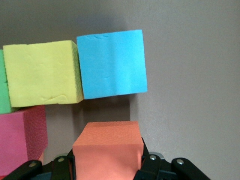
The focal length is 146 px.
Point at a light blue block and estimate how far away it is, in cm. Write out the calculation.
Pixel: (112, 63)
Edge pixels: (80, 68), (144, 60)
Apparent size = sqrt((144 - 80)^2 + (68 - 60)^2) = 64 px
Real size ≈ 6.1 cm
Distance from the camera = focal length * real size / apparent size = 146 * 6.1 / 64 = 13.9 cm
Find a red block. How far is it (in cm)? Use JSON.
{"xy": [22, 131], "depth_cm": 13.8}
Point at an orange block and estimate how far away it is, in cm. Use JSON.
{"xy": [108, 150], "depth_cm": 11.7}
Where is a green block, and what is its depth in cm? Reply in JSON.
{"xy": [4, 84], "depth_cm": 13.3}
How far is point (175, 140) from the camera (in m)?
0.205
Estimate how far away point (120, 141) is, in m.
0.121
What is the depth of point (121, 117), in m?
0.200
